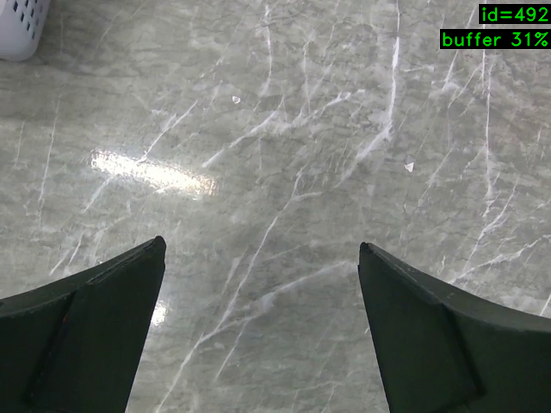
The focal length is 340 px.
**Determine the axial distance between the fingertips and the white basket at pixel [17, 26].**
15.0cm

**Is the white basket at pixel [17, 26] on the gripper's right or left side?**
left

